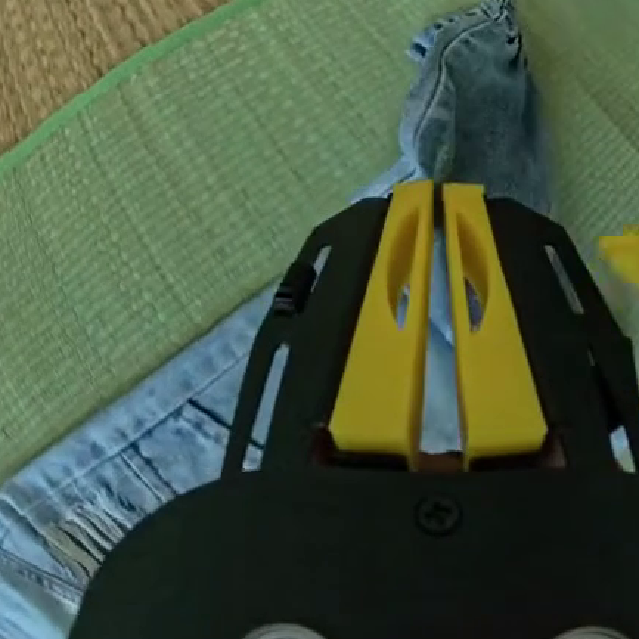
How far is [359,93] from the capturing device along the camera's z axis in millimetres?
258

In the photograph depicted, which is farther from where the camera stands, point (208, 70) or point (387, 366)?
point (208, 70)

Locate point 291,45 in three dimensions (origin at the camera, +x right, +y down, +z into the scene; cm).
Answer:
(-3.0, -19.2, 25.8)

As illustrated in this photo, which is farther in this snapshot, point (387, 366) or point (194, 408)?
point (194, 408)

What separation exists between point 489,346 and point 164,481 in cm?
24.3

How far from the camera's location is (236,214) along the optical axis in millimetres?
261

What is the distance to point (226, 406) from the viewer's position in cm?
25.5

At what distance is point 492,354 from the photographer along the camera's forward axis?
0.073 m

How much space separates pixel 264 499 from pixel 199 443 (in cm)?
21.0

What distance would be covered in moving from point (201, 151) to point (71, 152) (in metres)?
0.102

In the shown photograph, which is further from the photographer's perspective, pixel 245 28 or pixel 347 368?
pixel 245 28

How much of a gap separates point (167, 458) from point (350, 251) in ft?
0.708

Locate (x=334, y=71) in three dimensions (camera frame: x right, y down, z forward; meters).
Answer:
(0.003, -0.171, 0.258)

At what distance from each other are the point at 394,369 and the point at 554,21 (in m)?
0.362

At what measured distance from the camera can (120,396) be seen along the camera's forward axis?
0.259 m

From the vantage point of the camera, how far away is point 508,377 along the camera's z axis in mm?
70

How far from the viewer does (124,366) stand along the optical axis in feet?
0.866

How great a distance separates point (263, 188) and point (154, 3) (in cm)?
18.5

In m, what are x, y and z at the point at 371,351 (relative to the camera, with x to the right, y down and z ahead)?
(0.010, 0.006, 0.080)

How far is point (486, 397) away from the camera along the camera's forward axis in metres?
0.069

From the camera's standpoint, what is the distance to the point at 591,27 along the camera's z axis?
0.818 feet
